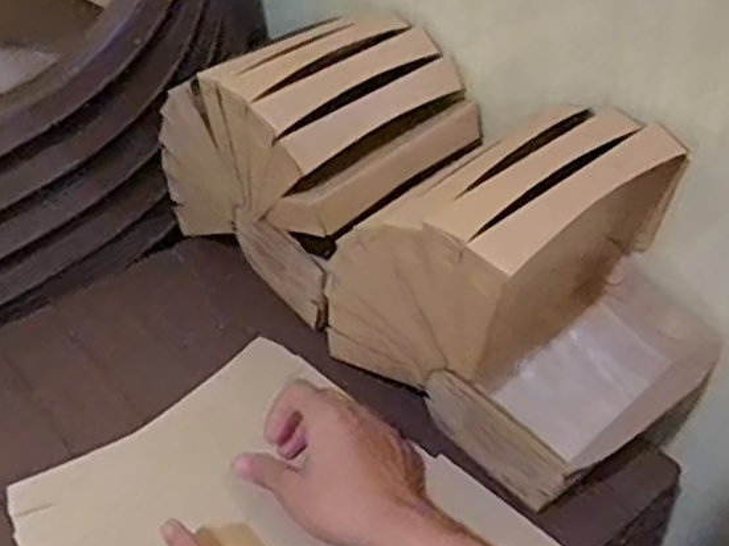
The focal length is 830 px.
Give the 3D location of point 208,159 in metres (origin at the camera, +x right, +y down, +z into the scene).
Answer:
(-0.129, -0.094, 0.684)

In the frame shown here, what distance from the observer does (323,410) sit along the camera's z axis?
537 millimetres

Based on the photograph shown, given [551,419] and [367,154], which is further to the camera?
[367,154]

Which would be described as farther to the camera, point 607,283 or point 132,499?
point 607,283

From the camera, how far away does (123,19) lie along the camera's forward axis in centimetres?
72.2

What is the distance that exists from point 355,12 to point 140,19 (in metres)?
0.190

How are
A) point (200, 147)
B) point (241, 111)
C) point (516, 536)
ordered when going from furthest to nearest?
1. point (200, 147)
2. point (241, 111)
3. point (516, 536)

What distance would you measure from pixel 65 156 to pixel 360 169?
30.1 cm

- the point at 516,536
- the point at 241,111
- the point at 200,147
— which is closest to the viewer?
the point at 516,536

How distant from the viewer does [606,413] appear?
1.965 feet

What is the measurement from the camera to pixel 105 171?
77.4cm

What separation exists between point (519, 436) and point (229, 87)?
32.4cm

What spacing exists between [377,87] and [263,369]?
0.241m

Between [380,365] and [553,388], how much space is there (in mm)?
125

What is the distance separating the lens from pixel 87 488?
1.879 ft

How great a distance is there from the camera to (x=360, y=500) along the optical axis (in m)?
0.483

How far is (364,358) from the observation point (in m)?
0.619

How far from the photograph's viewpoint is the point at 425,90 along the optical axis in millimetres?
677

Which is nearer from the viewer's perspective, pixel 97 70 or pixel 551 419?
pixel 551 419

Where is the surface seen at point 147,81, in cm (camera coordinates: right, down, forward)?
(-19.7, -17.4, 75.1)

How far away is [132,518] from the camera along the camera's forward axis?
22.25 inches

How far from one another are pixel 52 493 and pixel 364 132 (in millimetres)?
345

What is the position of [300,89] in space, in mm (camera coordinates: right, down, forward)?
(-48, -139, 627)
